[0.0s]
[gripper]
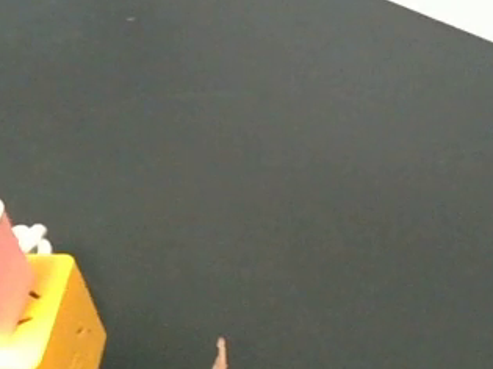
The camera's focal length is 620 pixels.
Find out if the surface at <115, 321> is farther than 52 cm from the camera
No.
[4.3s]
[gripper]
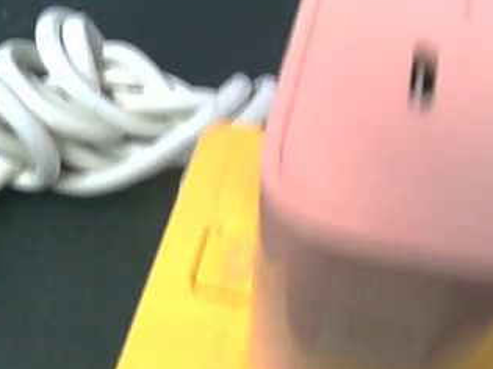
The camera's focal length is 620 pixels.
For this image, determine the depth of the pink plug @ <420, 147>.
6 cm.
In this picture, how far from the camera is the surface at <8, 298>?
18 cm.
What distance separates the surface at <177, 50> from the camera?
25 cm.
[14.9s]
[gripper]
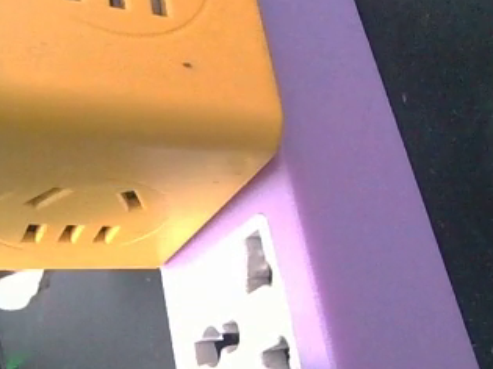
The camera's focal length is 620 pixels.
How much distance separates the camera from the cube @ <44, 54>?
8 cm.
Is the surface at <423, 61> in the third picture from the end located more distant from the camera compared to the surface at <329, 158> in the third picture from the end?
Yes.
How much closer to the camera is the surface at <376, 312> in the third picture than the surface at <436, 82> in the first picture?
42 cm.
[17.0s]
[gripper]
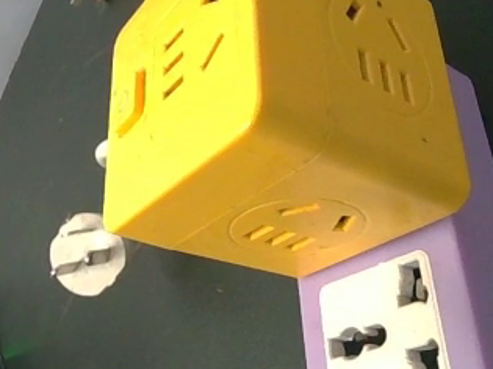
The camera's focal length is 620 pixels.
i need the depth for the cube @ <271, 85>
10 cm.
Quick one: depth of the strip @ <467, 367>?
12 cm.
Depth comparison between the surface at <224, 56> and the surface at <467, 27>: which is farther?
The surface at <467, 27>.
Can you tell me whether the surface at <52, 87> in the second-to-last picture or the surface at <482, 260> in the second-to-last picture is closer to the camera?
The surface at <52, 87> in the second-to-last picture.
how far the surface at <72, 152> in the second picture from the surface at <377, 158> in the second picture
14 cm.
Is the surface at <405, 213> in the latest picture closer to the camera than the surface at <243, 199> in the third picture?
No.
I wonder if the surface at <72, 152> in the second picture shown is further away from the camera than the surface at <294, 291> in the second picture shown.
Yes.
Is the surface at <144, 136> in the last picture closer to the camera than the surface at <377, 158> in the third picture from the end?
No.
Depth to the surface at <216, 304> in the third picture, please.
11 cm.
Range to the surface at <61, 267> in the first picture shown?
26 cm.
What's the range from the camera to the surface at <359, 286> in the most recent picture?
15 cm.
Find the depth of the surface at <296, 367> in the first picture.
32 cm.
